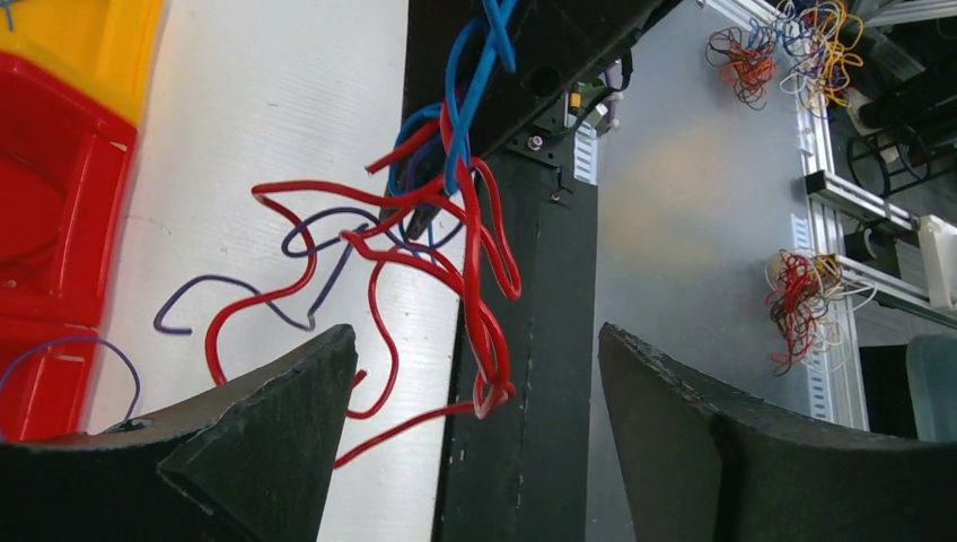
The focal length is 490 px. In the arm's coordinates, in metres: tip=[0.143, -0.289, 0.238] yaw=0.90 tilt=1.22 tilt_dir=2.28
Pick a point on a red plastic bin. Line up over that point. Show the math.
Red plastic bin: pixel (68, 141)
Where the gripper would land: (335, 386)
Offset right in the picture ~ -0.169 m
Offset up in the picture ~ 0.128 m
Picture right, in the arm's axes = (cos(yaw), sin(yaw)) = (cos(0.90), sin(0.90)) = (0.622, 0.783)
Picture up, in the arm's axes = (-sin(yaw), cos(yaw)) = (-0.783, 0.622)
Move = offset right * picture right + offset up * picture up = -0.169 * (0.622, 0.783) + 0.128 * (-0.783, 0.622) = (-0.205, -0.053) m
New position = tip + move = (0.143, -0.289) + (-0.205, -0.053) = (-0.062, -0.342) m
Length of the move = sqrt((-0.205)**2 + (-0.053)**2) = 0.212 m
Lined up before the move (within 0.02 m)? 0.212 >= 0.02, so no
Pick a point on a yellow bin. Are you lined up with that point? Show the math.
Yellow bin: pixel (88, 40)
Where the gripper would land: (335, 386)
Offset right in the picture ~ -0.169 m
Offset up in the picture ~ 0.187 m
Picture right, in the arm's axes = (cos(yaw), sin(yaw)) = (cos(0.90), sin(0.90)) = (0.622, 0.783)
Picture up, in the arm's axes = (-sin(yaw), cos(yaw)) = (-0.783, 0.622)
Move = offset right * picture right + offset up * picture up = -0.169 * (0.622, 0.783) + 0.187 * (-0.783, 0.622) = (-0.252, -0.016) m
New position = tip + move = (0.143, -0.289) + (-0.252, -0.016) = (-0.109, -0.305) m
Length of the move = sqrt((-0.252)**2 + (-0.016)**2) = 0.253 m
Lined up (within 0.02 m)? 0.253 >= 0.02, so no
